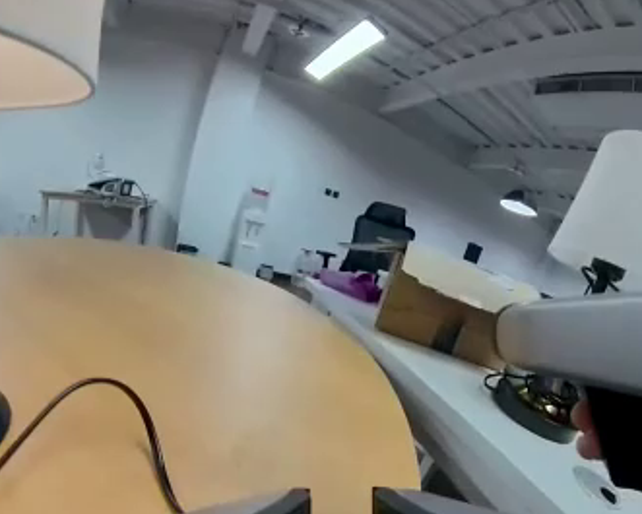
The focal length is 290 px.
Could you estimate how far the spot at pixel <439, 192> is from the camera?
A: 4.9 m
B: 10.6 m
A: 4.9 m
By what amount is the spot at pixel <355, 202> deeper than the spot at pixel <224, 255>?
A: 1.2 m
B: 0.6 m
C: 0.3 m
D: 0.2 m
B: 0.6 m
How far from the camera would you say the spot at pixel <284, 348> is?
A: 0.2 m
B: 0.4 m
B: 0.4 m
